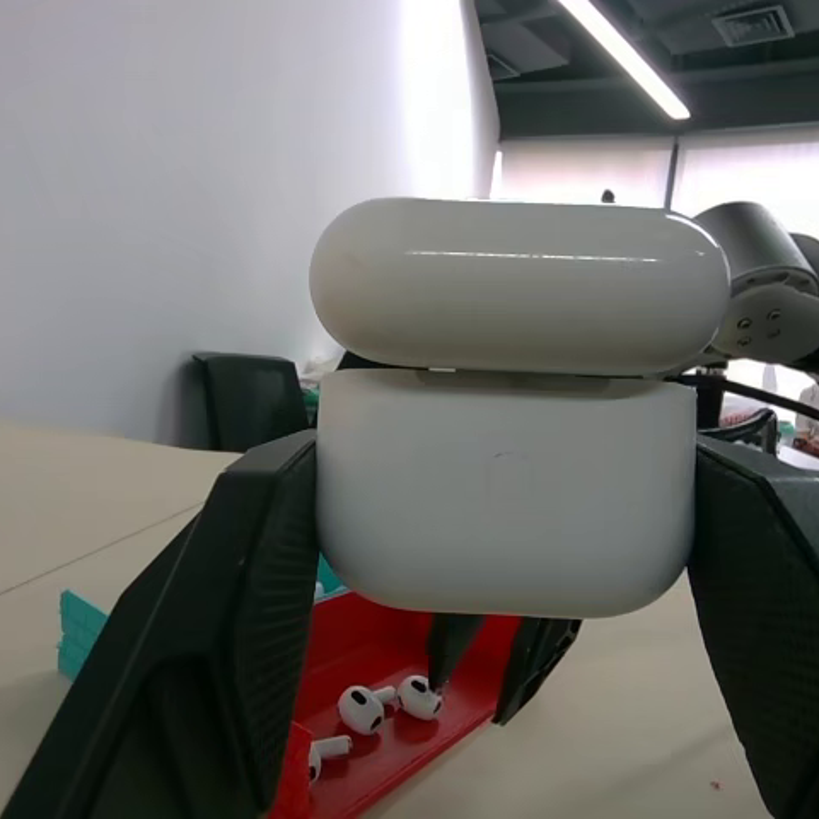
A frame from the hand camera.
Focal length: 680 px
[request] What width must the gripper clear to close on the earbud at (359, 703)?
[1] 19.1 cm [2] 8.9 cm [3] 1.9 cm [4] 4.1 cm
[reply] 3
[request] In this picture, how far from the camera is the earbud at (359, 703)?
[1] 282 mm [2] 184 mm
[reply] 1
